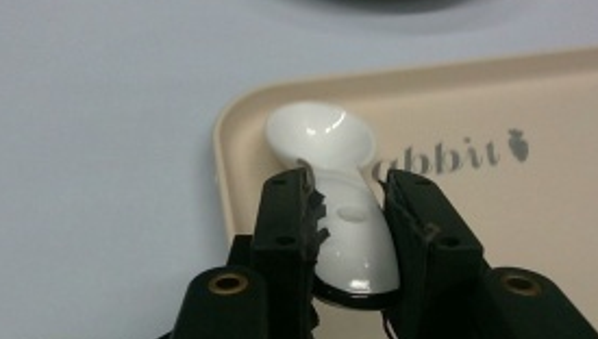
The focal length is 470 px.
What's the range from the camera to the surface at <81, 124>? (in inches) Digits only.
8.3
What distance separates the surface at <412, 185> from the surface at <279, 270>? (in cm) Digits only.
4.0
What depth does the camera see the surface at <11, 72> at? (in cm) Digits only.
24.0
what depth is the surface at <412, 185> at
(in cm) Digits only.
10.2
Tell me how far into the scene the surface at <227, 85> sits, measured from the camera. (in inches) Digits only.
9.2
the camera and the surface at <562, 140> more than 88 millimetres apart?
Yes
